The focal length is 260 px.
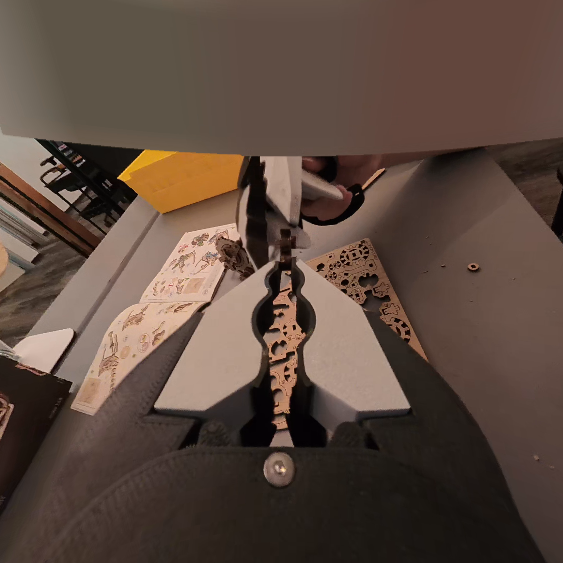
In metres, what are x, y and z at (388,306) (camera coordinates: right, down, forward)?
(0.091, 0.022, 0.220)

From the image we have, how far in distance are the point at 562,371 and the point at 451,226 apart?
5.68 inches

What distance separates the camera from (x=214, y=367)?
7.5cm

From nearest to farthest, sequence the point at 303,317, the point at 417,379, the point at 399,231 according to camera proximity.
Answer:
the point at 417,379, the point at 303,317, the point at 399,231

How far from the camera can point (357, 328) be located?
0.287 feet

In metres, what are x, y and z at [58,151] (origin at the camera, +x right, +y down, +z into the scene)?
(-1.326, -0.769, 1.621)

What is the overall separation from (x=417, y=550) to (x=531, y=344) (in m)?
0.188

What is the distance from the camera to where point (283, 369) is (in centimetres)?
22.4

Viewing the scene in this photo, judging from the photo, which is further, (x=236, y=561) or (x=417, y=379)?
(x=417, y=379)

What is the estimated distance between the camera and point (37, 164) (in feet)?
13.559

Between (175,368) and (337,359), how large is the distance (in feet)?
0.153

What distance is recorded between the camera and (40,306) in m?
2.469

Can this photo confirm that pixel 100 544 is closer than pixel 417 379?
Yes

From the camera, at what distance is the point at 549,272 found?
18.7cm

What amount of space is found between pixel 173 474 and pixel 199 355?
0.033 metres

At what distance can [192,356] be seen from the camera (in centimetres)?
7.9

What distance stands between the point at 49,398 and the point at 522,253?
0.498 metres

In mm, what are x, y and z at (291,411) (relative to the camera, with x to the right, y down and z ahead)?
(8, 100, 199)

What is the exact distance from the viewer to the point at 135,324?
0.335m

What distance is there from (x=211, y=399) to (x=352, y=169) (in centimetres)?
21.2

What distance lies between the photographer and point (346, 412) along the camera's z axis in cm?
6.3

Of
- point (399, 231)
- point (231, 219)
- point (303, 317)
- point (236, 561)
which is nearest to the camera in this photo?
point (236, 561)

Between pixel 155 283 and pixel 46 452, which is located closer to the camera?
pixel 46 452
